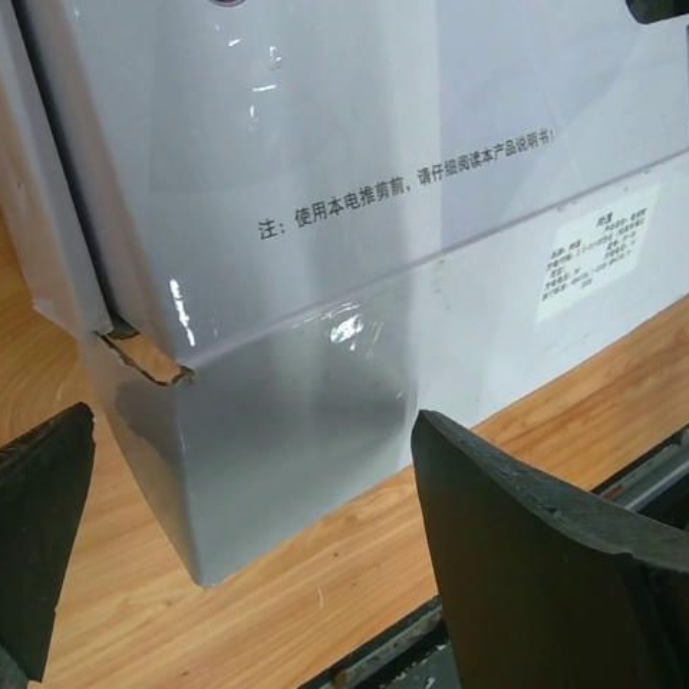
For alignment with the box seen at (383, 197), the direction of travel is right.
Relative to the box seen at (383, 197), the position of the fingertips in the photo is lower.
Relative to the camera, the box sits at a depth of 0.125 m.
